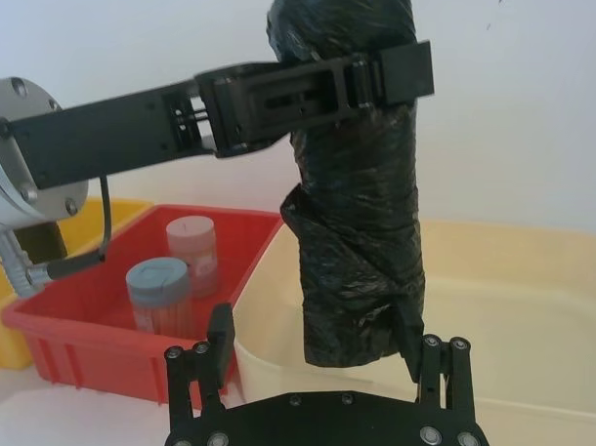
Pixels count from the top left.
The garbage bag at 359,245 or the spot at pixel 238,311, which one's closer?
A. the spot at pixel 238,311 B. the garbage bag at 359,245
B. the garbage bag at 359,245
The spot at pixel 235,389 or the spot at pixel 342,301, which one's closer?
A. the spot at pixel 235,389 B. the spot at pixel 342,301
B. the spot at pixel 342,301
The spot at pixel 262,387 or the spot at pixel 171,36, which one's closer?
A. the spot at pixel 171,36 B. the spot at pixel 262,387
B. the spot at pixel 262,387
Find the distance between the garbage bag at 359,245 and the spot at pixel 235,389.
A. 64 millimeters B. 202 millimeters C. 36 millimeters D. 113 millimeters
B. 202 millimeters
